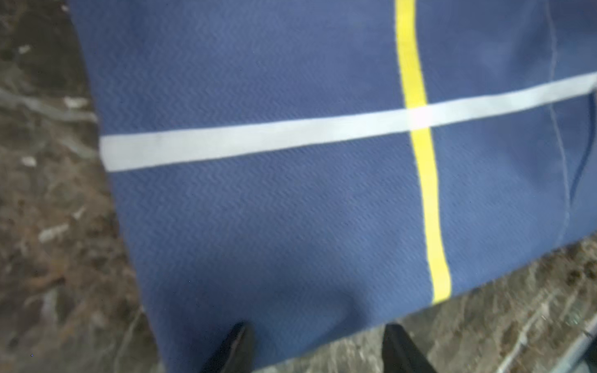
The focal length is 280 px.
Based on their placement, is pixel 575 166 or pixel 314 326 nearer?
pixel 314 326

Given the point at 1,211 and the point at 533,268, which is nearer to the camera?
the point at 1,211

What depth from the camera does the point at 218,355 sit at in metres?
0.08

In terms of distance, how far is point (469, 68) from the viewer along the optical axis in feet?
0.35

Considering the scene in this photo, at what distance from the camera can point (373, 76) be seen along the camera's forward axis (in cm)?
9.9

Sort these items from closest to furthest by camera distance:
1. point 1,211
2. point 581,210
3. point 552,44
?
point 1,211 < point 552,44 < point 581,210

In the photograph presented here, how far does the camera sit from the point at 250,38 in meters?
0.09

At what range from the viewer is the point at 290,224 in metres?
0.10

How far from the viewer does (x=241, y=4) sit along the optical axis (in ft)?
0.29

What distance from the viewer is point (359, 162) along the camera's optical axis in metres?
0.10

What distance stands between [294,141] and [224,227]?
0.04 m

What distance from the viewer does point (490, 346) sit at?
5.66 inches

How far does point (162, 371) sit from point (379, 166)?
104 millimetres

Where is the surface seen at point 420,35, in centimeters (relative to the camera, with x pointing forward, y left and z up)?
(10.1, -4.6, 5.4)

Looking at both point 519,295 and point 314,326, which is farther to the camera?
point 519,295

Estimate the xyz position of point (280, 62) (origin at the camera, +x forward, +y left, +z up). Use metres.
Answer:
(0.093, 0.006, 0.039)

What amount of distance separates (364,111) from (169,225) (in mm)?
77

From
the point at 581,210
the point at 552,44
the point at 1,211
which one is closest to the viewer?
the point at 1,211

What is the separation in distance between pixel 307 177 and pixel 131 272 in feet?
0.22

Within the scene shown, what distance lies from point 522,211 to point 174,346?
15.3 centimetres

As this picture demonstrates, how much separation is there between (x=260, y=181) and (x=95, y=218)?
0.05 m

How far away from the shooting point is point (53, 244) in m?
0.09

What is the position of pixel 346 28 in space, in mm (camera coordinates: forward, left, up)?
(95, -17, 52)
